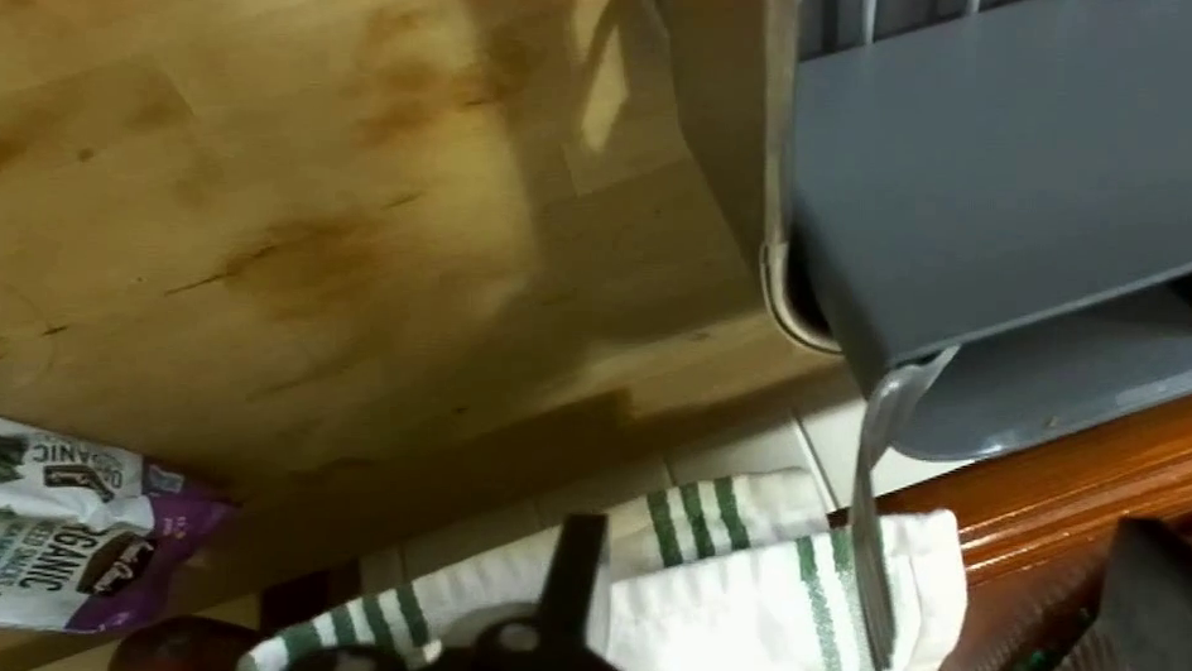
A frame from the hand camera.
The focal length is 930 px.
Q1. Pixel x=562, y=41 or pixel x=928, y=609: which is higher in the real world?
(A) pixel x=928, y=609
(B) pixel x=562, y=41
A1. (A)

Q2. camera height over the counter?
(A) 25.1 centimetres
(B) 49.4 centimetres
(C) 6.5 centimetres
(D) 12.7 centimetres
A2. (A)

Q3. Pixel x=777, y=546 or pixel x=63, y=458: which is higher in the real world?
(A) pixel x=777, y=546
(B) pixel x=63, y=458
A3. (A)

